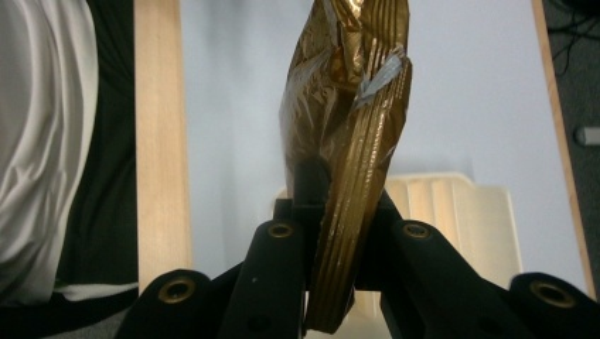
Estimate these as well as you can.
**Question:** What is the direct line distance between the point at (528, 129) and the packet at (347, 85)? Answer in a sentence.
**Answer:** The distance separating the point at (528, 129) and the packet at (347, 85) is roughly 463 mm.

**Question:** Find the depth of the packet at (347, 85). Answer in a sentence.
**Answer:** From the lens, the packet at (347, 85) is about 76 mm away.

**Question:** How far into the scene is the tray at (467, 212), counting from the camera? Answer in a sentence.
**Answer:** From the lens, the tray at (467, 212) is about 339 mm away.

**Question:** At what distance from the camera does the point at (528, 129) appear? Answer in a sentence.
**Answer:** The depth of the point at (528, 129) is 422 mm.

**Question:** The point at (501, 308) — depth? Answer in a sentence.
**Answer:** Along the camera's viewing axis, the point at (501, 308) is 51 mm out.

